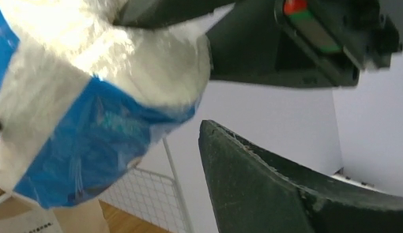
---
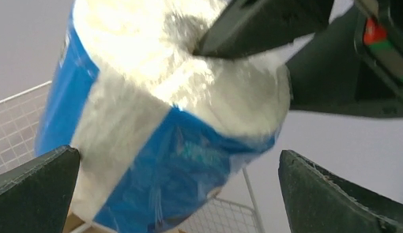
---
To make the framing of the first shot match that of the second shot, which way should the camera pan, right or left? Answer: Left
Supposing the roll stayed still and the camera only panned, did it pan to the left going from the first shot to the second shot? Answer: Yes
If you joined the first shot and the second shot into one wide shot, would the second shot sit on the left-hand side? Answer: Yes
